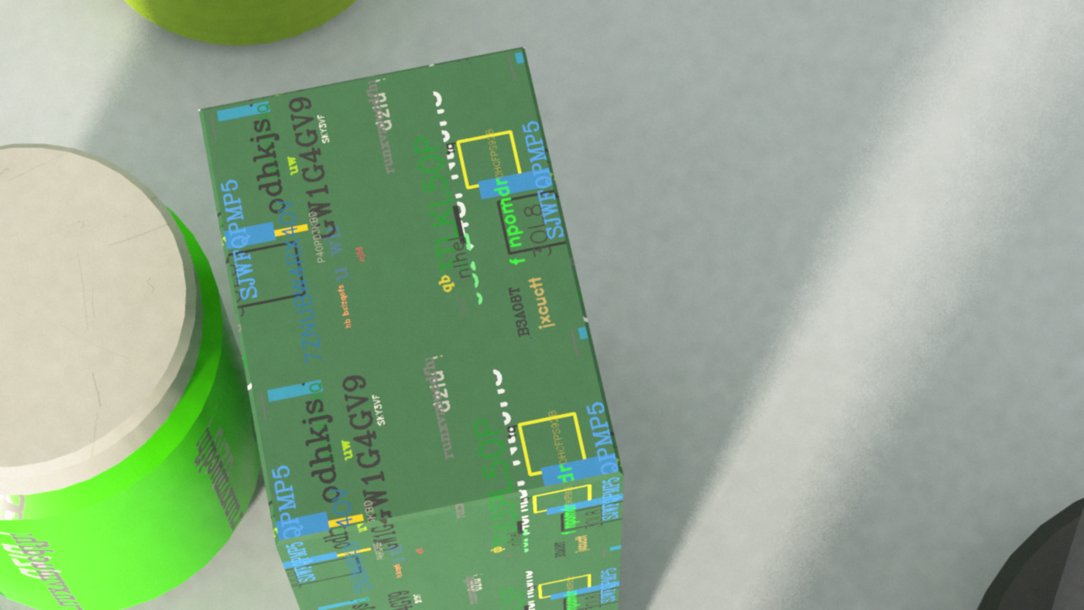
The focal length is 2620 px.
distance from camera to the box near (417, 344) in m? 0.51 m
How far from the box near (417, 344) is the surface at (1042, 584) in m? 0.18 m
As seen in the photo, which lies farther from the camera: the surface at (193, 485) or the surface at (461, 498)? the surface at (193, 485)
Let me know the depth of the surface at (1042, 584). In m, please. 0.61 m
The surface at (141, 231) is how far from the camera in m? 0.58 m
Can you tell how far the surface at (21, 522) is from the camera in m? 0.58 m
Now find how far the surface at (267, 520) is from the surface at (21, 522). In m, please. 0.10 m
